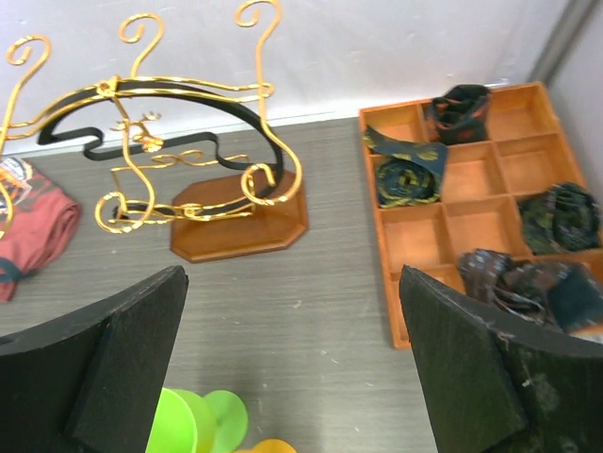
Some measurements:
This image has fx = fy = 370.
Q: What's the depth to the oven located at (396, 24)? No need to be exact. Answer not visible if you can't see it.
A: not visible
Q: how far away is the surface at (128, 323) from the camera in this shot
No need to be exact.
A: 10 centimeters.
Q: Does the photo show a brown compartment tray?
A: Yes.
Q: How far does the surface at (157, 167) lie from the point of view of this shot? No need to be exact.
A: 64 centimeters.
